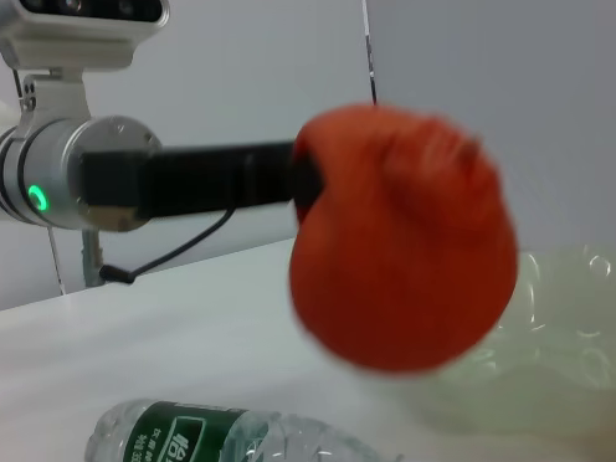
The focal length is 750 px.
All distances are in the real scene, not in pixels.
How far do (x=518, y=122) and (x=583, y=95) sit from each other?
0.084m

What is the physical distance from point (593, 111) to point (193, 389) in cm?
38.9

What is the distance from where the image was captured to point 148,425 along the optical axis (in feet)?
1.234

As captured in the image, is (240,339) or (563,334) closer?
(563,334)

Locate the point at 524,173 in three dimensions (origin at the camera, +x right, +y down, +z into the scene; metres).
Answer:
(0.204, -0.055, 0.717)

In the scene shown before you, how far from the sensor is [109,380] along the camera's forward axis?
58.0 centimetres

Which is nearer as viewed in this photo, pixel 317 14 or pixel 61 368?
pixel 61 368

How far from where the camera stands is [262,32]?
86.0cm

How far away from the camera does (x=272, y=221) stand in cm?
91.6

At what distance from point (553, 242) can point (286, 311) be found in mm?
255

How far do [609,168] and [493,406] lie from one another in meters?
0.295

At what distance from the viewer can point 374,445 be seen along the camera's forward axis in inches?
17.56

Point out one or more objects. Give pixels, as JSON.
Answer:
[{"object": "orange", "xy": [401, 242]}]

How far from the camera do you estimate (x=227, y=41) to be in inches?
33.36

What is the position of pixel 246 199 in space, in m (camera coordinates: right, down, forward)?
(-0.026, -0.014, 0.321)

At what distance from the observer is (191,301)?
73.7 cm

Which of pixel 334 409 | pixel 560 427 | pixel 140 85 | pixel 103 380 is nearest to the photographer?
pixel 560 427

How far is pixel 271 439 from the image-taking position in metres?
0.359
